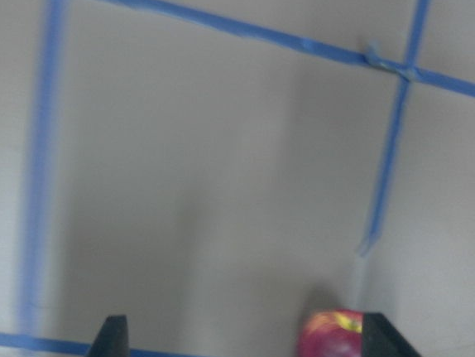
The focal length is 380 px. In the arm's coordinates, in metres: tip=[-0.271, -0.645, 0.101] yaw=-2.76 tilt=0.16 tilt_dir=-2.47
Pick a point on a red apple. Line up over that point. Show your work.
Red apple: at (328, 350)
Spot straight below the gripper: (206, 254)
Gap right in the picture ≈ 0.082 m
Gap up in the picture ≈ -0.067 m
Picture right, in the arm's axes = (cos(yaw), sin(yaw)) = (cos(-2.76), sin(-2.76)) = (-0.928, -0.372)
Picture up, in the arm's axes = (-sin(yaw), cos(yaw)) = (0.372, -0.928)
Move = gap right × picture right + gap up × picture up = 0.082 × (-0.928, -0.372) + (-0.067) × (0.372, -0.928) = (-0.101, 0.032) m
New position = tip + move = (-0.271, -0.645) + (-0.101, 0.032) = (-0.372, -0.613) m
Distance to move = √((-0.101)² + 0.032²) = 0.106 m
Lined up before the move (within 0.02 m)? 0.106 ≥ 0.02, so no
